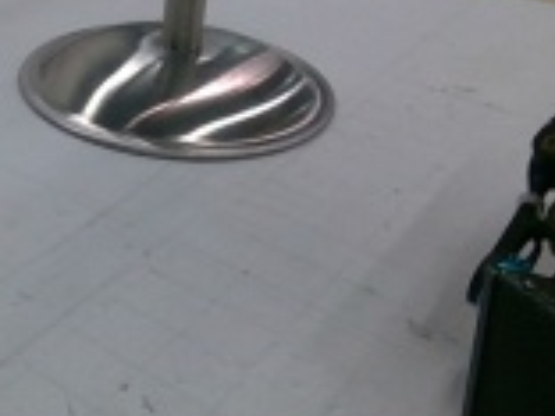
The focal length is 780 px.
Question: Which one is less deep in the scene, the point at (136, 69) or the point at (435, 389)?
(A) the point at (435, 389)
(B) the point at (136, 69)
Answer: A

Question: Compared with the point at (154, 240), is the point at (129, 378) farther from the camera?
(A) Yes
(B) No
Answer: B

Question: Tell which is farther away: the point at (222, 325) or the point at (186, 62).
(A) the point at (186, 62)
(B) the point at (222, 325)
Answer: A

Question: Is the point at (254, 218) more distant from the camera than 7 inches?
(A) Yes
(B) No
Answer: A

Question: Calculate the distance from the point at (154, 240) to the point at (129, 378).
(A) 3 inches
(B) 9 inches
(C) 5 inches
(D) 1 inch
Answer: A

